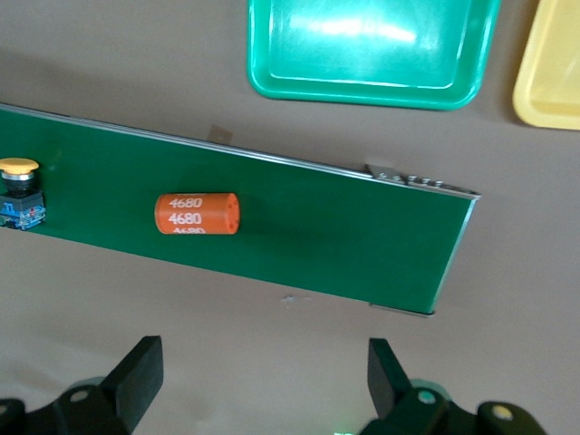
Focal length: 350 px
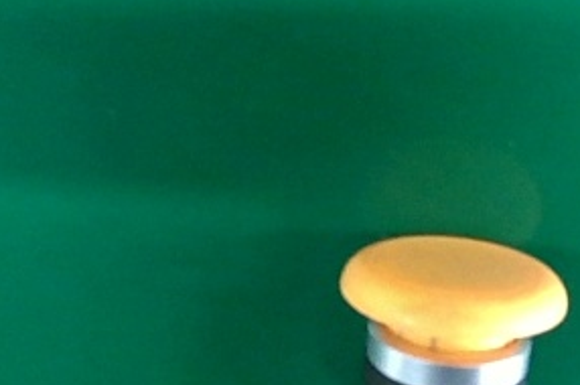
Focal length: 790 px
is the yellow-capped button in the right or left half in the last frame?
Right.

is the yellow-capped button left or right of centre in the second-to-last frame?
Left.

